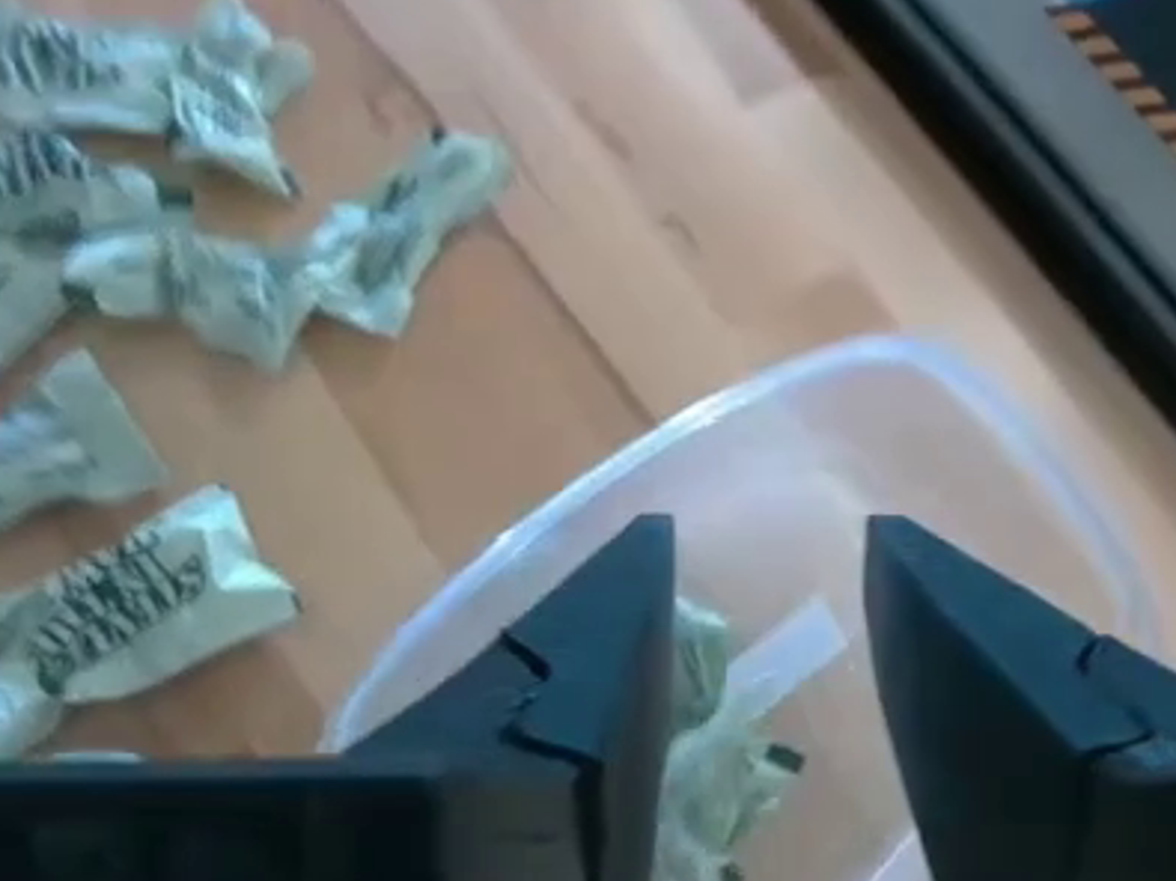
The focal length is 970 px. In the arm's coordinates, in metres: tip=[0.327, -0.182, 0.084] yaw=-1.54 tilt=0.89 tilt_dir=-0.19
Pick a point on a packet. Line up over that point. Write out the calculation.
Packet: pixel (34, 650)
Going straight down, the gripper lands at: (631, 718)
Gap right in the picture: about -0.102 m
Gap up in the picture: about 0.003 m
Picture right, in the arm's axes = (cos(yaw), sin(yaw)) = (cos(-1.54), sin(-1.54)) = (0.031, -1.000)
Picture up, in the arm's axes = (-sin(yaw), cos(yaw)) = (1.000, 0.031)
Move = gap right * picture right + gap up * picture up = -0.102 * (0.031, -1.000) + 0.003 * (1.000, 0.031) = (0.000, 0.102) m
Target = tip + move = (0.327, -0.182) + (0.000, 0.102) = (0.327, -0.080) m
Distance to move = sqrt(0.000^2 + 0.102^2) = 0.102 m
Lined up before moving (within 0.02 m)? 0.102 >= 0.02, so no
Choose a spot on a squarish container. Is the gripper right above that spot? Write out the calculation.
Squarish container: pixel (867, 427)
Going straight down, the gripper lands at: (631, 718)
Gap right in the picture: about 0.055 m
Gap up in the picture: about 0.071 m
Picture right, in the arm's axes = (cos(yaw), sin(yaw)) = (cos(-1.54), sin(-1.54)) = (0.031, -1.000)
Picture up, in the arm's axes = (-sin(yaw), cos(yaw)) = (1.000, 0.031)
Move = gap right * picture right + gap up * picture up = 0.055 * (0.031, -1.000) + 0.071 * (1.000, 0.031) = (0.073, -0.053) m
Target = tip + move = (0.327, -0.182) + (0.073, -0.053) = (0.400, -0.235) m
Distance to move = sqrt(0.073^2 + (-0.053)^2) = 0.090 m
Lined up (within 0.02 m)? 0.090 >= 0.02, so no
